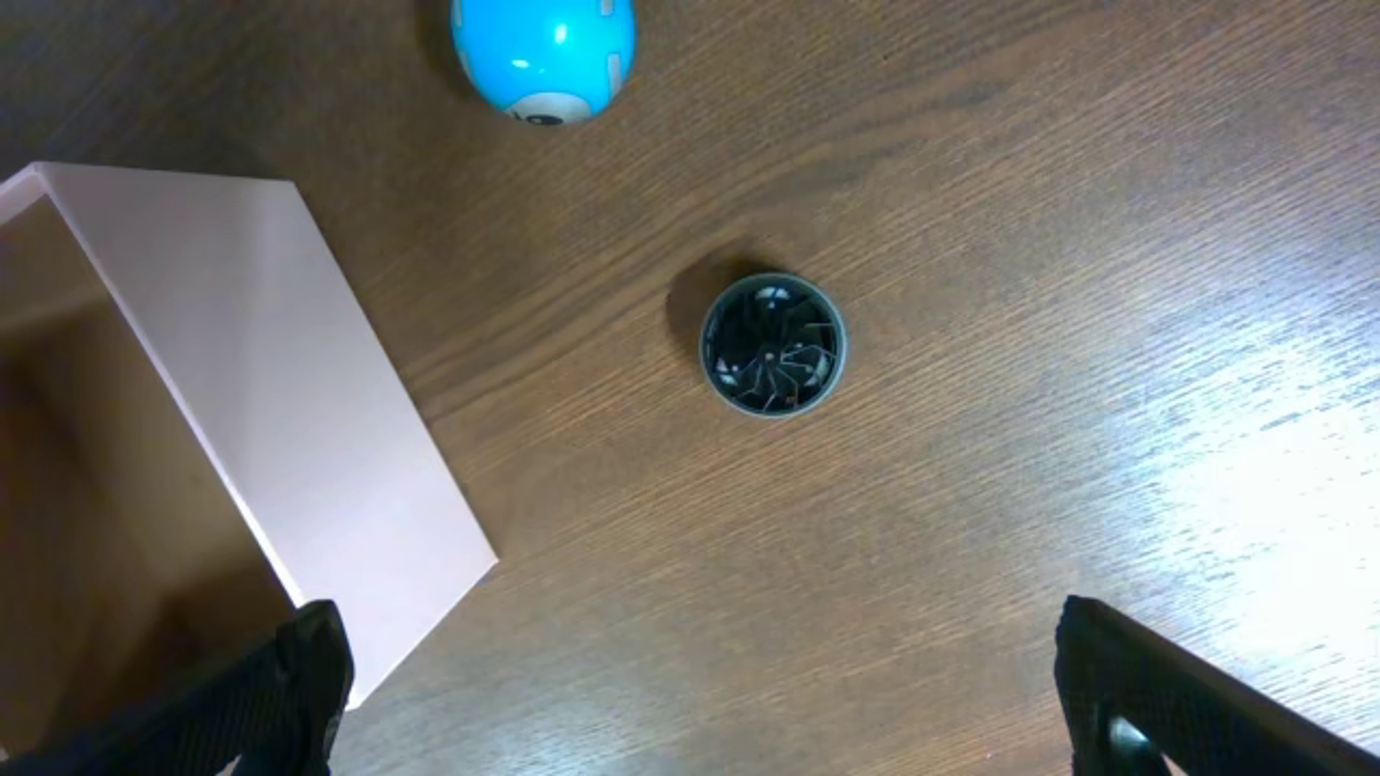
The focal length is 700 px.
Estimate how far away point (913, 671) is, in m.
0.294
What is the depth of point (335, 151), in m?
0.288
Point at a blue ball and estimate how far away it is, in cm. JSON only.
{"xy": [544, 50], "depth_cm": 21.0}
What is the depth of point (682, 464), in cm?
29.1
